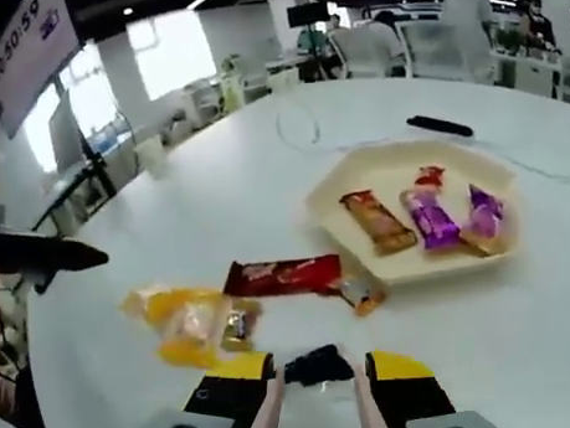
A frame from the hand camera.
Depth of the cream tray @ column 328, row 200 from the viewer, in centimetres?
25.8 centimetres
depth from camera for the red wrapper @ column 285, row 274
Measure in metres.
0.206 metres
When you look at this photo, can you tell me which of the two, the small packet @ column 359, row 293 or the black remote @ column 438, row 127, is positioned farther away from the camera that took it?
the black remote
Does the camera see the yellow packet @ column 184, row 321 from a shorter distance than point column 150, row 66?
yes
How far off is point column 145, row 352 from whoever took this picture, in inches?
7.5 inches
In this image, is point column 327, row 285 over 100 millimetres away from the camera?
yes
